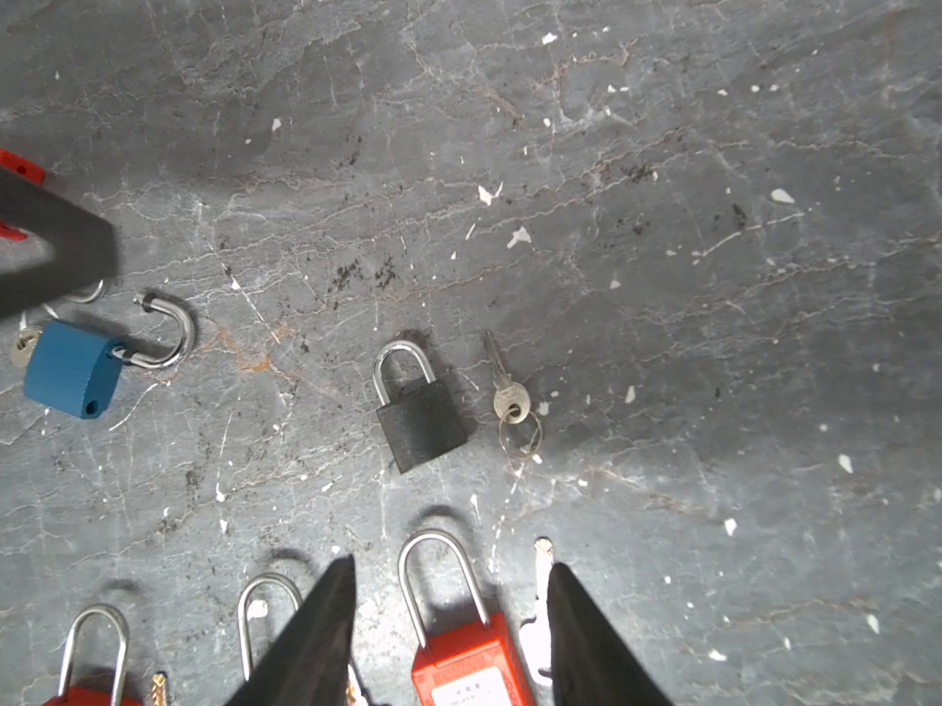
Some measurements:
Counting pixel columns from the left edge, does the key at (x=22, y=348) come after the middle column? no
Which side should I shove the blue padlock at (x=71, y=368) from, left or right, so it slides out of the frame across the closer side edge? right
